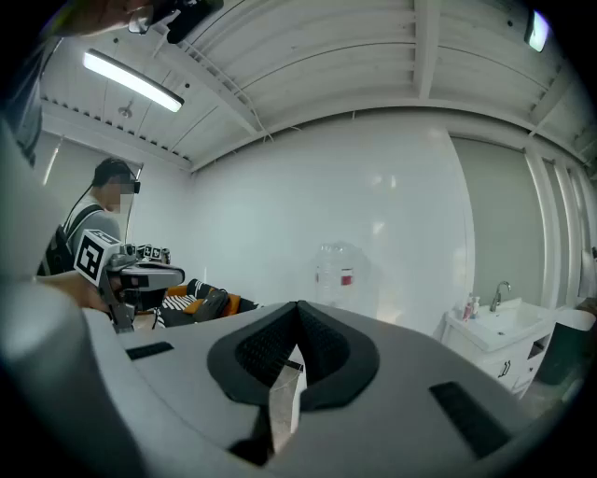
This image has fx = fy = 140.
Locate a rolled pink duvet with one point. Not visible
